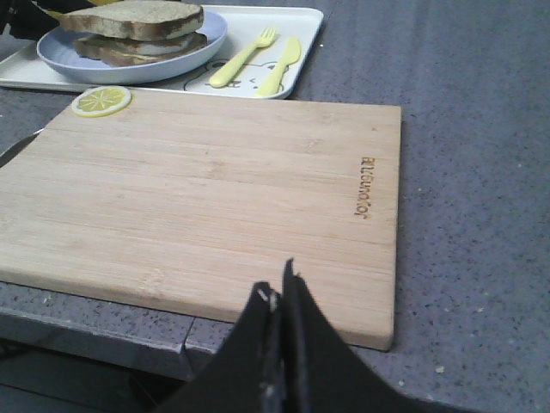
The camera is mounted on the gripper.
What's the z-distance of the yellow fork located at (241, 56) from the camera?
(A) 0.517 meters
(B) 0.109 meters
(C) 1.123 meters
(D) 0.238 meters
(A)
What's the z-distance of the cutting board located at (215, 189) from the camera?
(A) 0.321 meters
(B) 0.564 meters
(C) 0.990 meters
(A)
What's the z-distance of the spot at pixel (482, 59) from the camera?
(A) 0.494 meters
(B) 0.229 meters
(A)
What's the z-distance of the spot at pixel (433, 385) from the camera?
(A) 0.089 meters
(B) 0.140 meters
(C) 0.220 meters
(C)
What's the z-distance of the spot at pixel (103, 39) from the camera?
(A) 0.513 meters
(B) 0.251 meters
(A)
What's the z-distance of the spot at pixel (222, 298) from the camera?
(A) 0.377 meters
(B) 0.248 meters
(B)
